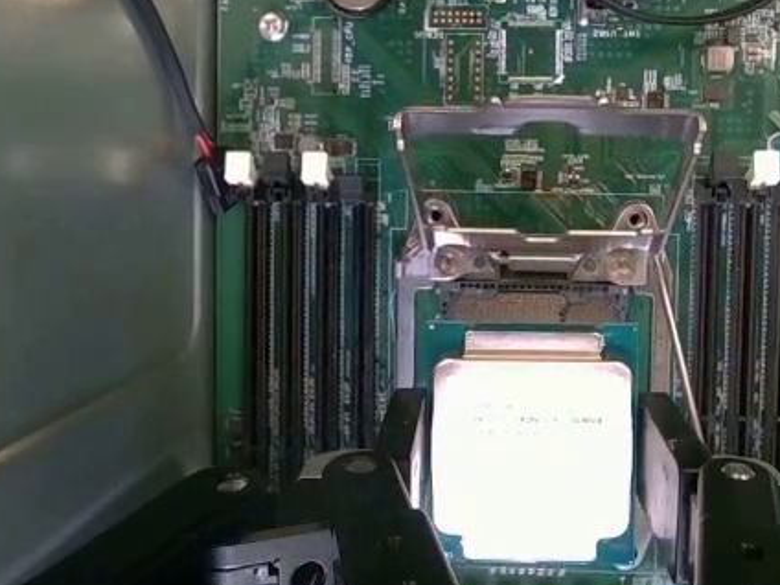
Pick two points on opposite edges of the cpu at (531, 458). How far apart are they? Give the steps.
Actual span ≈ 4.3 cm
Edges: (531, 332), (531, 562)
Span in pixels = 562 − 332 = 230 px
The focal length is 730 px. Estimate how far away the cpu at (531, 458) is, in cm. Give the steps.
Distance from the camera = focal length × actual span / span in pixels = 730 × 4.3 / 230 = 13.6 cm
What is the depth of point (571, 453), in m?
0.14
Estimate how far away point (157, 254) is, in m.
0.18
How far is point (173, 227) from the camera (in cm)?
18.8
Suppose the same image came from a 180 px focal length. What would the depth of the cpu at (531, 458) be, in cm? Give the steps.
Distance from the camera = focal length × actual span / span in pixels = 180 × 4.3 / 230 = 3.4 cm
